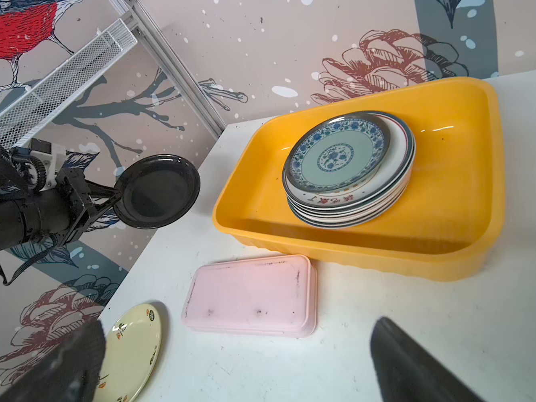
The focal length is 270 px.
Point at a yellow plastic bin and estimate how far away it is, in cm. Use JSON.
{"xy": [433, 236], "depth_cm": 30.3}
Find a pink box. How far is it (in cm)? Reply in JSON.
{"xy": [254, 296], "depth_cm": 35.2}
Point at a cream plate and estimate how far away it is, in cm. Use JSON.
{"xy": [133, 339], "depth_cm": 46.2}
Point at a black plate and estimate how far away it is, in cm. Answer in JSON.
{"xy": [157, 184], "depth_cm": 48.8}
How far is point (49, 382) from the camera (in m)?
0.068
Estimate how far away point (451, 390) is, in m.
0.064
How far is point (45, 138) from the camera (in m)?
0.564
